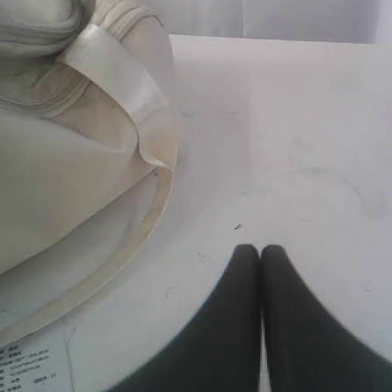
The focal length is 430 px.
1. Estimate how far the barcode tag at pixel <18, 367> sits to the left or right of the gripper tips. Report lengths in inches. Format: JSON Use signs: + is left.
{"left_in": 5}
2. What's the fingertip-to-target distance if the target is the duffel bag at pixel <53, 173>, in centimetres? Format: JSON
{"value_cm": 20}
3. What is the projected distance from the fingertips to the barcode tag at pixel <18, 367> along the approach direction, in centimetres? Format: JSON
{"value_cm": 10}
